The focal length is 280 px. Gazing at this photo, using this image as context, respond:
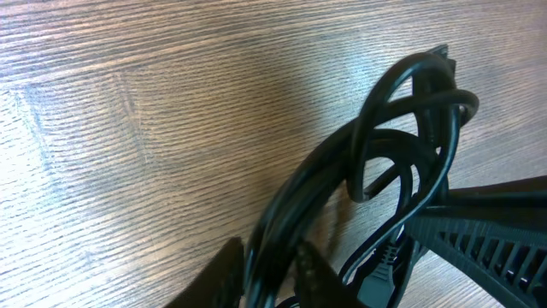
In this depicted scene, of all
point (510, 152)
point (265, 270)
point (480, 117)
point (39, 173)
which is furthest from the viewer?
point (510, 152)

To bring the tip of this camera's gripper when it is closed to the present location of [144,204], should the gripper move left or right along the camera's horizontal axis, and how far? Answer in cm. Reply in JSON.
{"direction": "left", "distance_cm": 6.2}

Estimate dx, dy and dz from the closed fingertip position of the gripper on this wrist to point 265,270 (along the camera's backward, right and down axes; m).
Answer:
(0.000, -0.002, 0.006)

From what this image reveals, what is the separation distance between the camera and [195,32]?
5.15 inches

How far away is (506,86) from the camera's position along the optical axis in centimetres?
23.3

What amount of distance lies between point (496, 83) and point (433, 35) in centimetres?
8.4

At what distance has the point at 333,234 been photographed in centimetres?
18.2

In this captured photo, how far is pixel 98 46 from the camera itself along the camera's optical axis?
11.7cm

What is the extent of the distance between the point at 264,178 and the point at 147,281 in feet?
0.26

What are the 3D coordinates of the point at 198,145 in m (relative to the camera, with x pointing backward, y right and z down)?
(-0.139, -0.038, -0.005)

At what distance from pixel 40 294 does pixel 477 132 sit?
301 millimetres

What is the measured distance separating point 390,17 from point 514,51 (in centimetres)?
13.8

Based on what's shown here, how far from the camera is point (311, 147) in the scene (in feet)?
0.54

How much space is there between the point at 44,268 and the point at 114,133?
0.07m

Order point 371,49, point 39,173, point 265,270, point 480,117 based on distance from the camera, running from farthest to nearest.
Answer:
point 480,117 → point 371,49 → point 39,173 → point 265,270

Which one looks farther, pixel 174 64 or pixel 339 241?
pixel 339 241

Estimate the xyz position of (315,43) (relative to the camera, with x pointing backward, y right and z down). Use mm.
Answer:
(-156, 23, -63)

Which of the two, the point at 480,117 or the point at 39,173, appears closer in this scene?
the point at 39,173

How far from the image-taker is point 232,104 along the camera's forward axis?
14.3cm

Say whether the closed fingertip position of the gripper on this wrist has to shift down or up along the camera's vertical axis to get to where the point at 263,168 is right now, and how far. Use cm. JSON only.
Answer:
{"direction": "up", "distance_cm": 2.6}

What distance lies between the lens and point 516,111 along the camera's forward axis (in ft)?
0.80

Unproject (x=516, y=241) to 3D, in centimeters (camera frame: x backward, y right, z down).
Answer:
(-11.3, 10.0, 3.6)

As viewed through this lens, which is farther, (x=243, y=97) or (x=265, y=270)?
(x=243, y=97)

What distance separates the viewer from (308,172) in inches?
4.03

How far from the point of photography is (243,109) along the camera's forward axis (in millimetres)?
146

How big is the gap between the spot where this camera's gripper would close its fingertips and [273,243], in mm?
4

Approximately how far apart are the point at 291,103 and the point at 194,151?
0.194 feet
